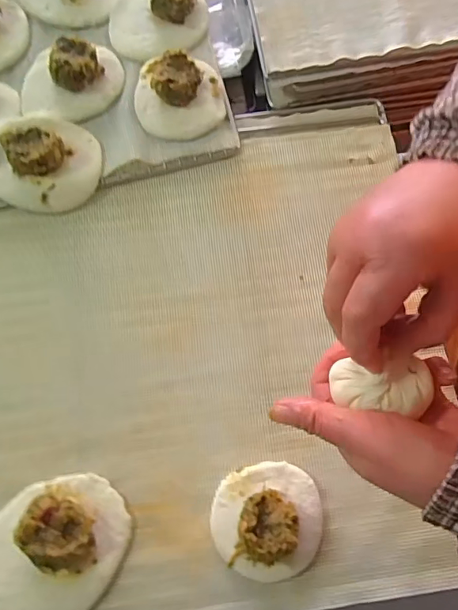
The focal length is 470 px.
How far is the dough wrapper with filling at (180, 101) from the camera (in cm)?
42.4
